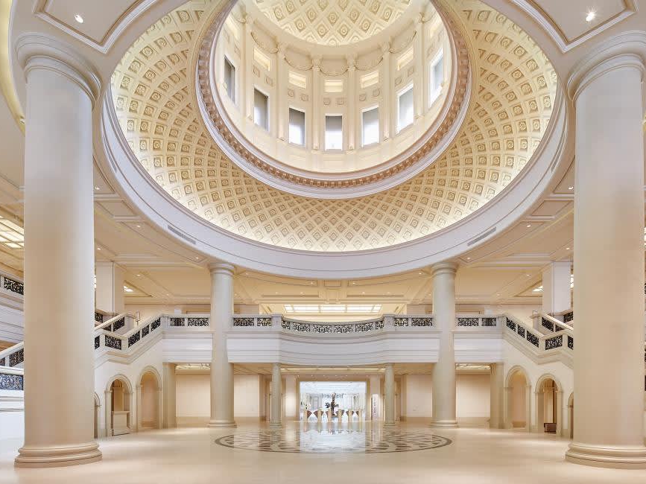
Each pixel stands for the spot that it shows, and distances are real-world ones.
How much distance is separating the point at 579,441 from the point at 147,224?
12.5 meters

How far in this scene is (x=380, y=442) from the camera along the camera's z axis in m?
11.1

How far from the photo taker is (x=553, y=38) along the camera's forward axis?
23.7 feet

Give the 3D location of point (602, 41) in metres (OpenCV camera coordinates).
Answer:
(4.00, -2.88, 7.13)

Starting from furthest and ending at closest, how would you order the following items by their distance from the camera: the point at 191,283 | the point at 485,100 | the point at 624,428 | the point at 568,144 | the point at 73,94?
the point at 191,283 → the point at 485,100 → the point at 568,144 → the point at 73,94 → the point at 624,428

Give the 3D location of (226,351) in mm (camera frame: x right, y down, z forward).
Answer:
(-3514, 4023, 18574)

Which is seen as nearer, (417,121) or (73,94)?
(73,94)

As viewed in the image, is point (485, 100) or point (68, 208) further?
point (485, 100)

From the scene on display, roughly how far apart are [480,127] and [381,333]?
8.51m

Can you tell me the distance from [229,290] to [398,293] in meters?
9.17

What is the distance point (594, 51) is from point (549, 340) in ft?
34.6

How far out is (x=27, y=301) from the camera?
22.8 feet

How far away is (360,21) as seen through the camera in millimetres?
19829

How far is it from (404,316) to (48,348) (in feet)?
46.9

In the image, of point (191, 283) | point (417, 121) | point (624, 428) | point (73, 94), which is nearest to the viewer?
point (624, 428)

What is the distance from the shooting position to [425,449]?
9.84 meters

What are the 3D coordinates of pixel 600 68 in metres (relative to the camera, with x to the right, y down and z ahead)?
(4.06, -2.53, 7.28)

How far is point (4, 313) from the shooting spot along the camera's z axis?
44.6 ft

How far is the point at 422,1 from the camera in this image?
17561mm

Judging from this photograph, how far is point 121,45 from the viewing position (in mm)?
7557

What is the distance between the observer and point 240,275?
2026 cm

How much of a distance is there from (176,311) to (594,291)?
15.9 m
